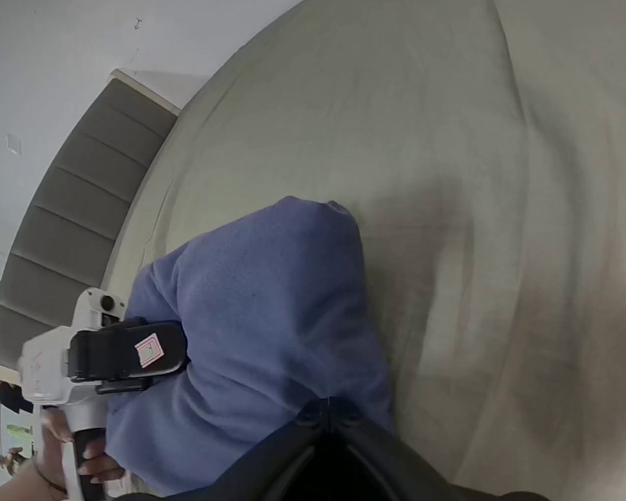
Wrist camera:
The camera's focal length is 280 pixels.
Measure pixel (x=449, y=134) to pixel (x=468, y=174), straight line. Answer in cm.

2.9

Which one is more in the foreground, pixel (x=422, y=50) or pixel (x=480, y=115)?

pixel (x=480, y=115)

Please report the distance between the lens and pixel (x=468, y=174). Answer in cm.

10.7

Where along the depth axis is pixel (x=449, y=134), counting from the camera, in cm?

12.2

